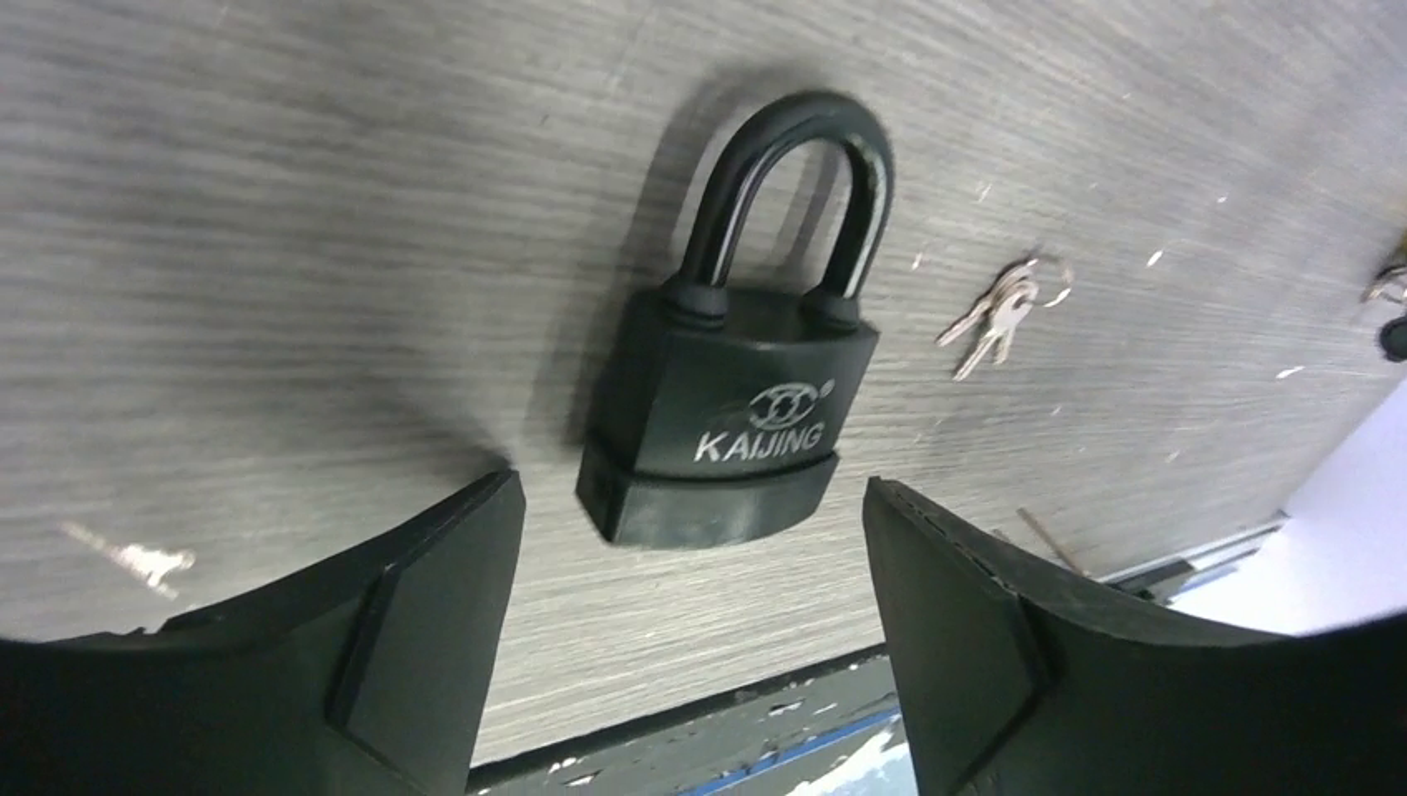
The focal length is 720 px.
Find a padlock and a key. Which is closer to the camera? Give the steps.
Padlock: pixel (735, 365), depth ≈ 12.8 cm
Key: pixel (1012, 307), depth ≈ 20.3 cm
Comparison: 12.8 < 20.3
Closer to the camera: padlock
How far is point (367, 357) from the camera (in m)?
0.118
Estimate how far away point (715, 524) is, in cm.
14.6
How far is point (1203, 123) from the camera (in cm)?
20.2
